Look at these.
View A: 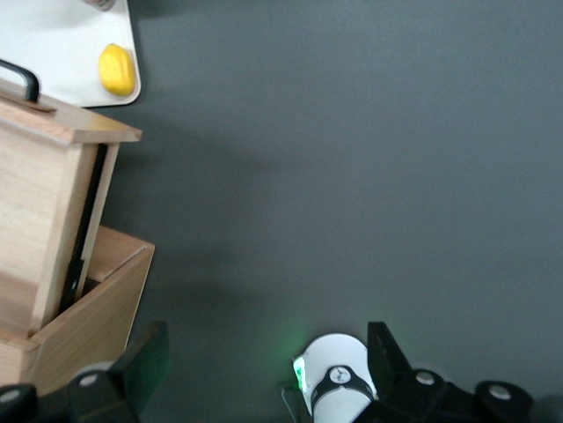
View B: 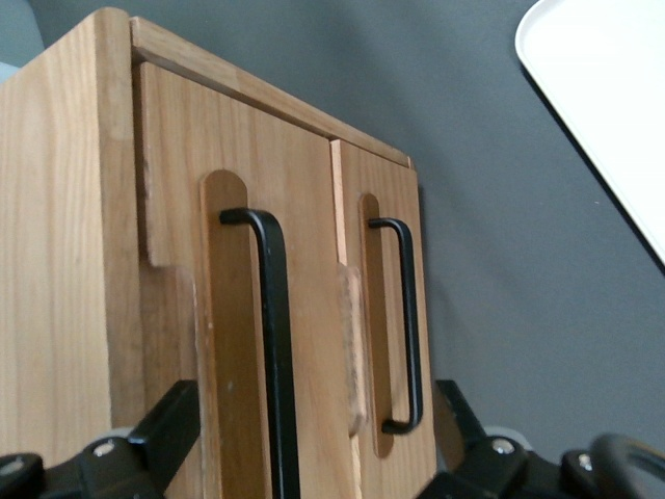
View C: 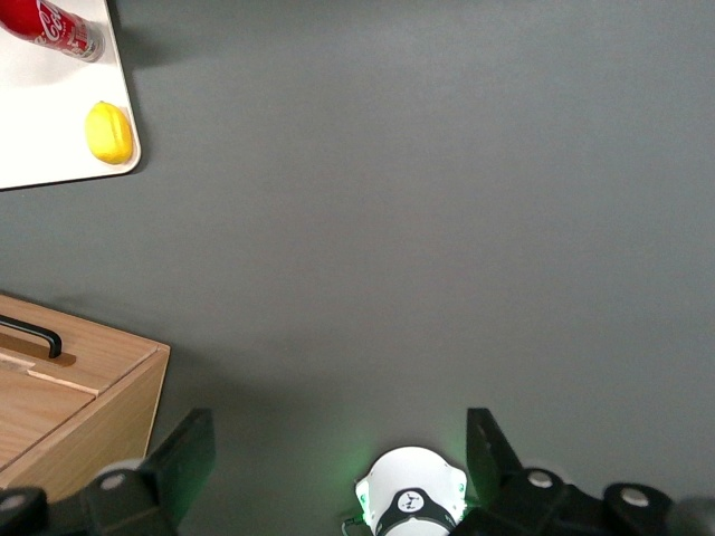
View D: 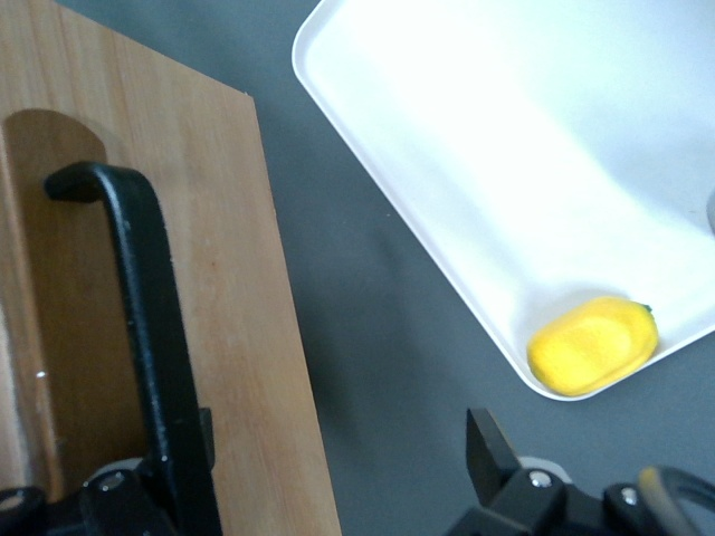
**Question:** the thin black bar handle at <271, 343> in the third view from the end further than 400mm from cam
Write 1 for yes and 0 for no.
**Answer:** 0

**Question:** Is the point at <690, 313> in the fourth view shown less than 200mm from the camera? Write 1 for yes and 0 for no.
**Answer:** 0

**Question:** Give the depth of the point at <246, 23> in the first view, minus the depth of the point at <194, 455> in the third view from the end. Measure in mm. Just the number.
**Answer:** 399

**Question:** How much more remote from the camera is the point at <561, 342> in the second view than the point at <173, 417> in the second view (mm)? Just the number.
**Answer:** 243

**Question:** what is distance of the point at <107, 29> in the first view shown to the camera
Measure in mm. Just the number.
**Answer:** 581

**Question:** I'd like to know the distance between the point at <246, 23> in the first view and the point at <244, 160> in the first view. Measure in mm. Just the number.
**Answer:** 233

